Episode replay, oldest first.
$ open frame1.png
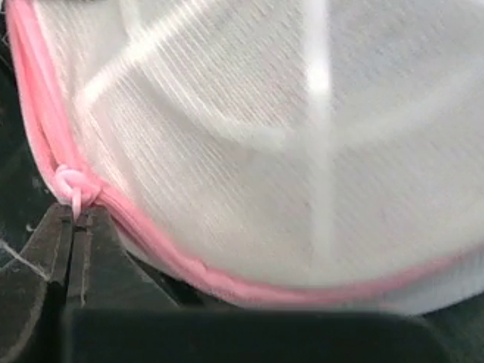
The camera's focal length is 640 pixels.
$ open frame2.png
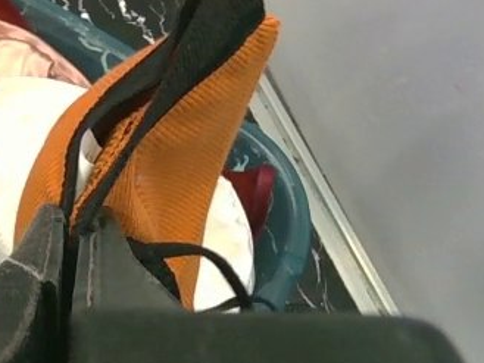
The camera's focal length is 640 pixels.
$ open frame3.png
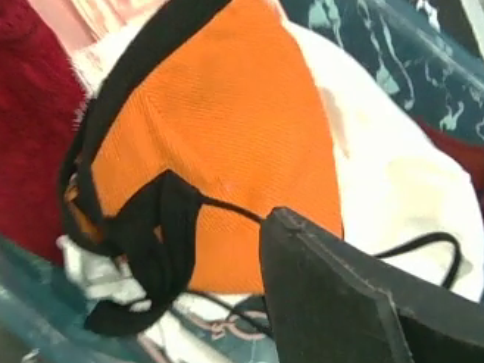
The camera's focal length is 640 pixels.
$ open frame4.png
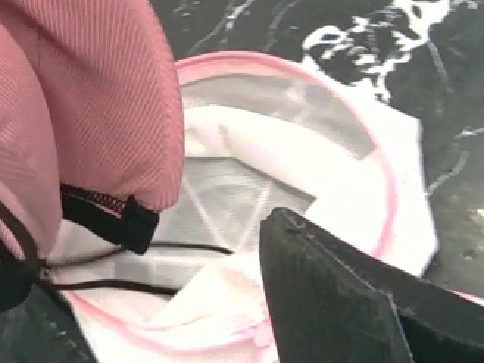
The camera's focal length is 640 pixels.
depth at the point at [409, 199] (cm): 28.9
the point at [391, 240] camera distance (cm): 28.6
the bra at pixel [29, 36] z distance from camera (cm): 18.8
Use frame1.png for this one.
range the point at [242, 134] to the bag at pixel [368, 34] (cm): 3.2
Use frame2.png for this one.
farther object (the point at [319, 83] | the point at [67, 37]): point at [319, 83]
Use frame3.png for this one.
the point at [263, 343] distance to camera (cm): 37.7
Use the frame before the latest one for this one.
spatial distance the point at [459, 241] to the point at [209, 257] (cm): 12.8
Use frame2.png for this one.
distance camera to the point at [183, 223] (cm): 16.6
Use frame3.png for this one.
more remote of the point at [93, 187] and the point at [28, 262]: point at [28, 262]
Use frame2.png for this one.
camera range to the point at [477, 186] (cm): 49.6
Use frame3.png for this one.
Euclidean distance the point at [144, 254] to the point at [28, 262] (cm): 8.6
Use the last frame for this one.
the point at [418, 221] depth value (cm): 29.2
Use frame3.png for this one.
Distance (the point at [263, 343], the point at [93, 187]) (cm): 16.8
